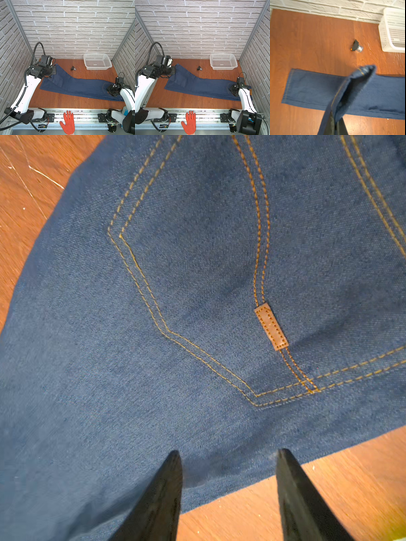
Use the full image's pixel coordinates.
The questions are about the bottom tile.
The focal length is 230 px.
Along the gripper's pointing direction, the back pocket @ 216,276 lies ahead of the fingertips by 3 inches.
